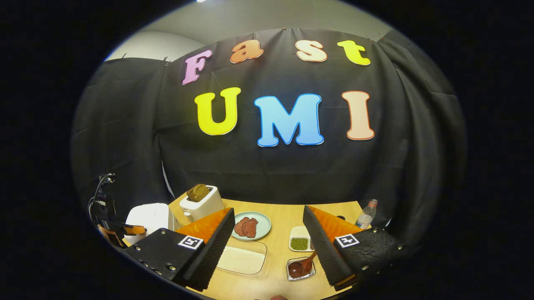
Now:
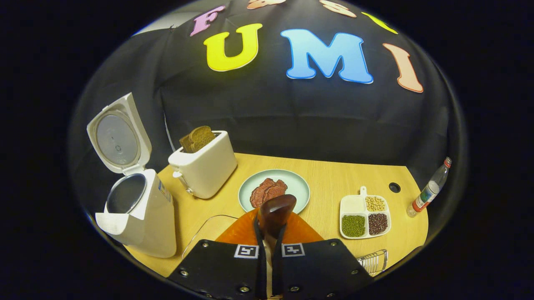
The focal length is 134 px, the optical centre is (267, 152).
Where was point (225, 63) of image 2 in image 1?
[213, 128]
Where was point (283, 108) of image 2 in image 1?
[255, 167]
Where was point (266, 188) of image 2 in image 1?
[244, 223]
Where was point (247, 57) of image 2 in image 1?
[229, 125]
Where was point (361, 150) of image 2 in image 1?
[316, 193]
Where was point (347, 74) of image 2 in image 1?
[302, 139]
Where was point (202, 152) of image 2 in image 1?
[203, 202]
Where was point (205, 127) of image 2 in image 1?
[202, 185]
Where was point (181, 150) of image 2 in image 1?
[187, 198]
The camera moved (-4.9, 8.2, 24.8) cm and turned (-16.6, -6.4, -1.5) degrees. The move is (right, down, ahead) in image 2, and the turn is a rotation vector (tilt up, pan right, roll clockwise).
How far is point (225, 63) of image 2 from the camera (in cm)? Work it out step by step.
Match in image 1: (213, 128)
Lens distortion: too large to triangulate
Depth by eye ≈ 47.1 cm
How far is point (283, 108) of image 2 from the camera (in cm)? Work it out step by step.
Match in image 1: (255, 167)
Lens distortion: too large to triangulate
Depth by eye ≈ 52.9 cm
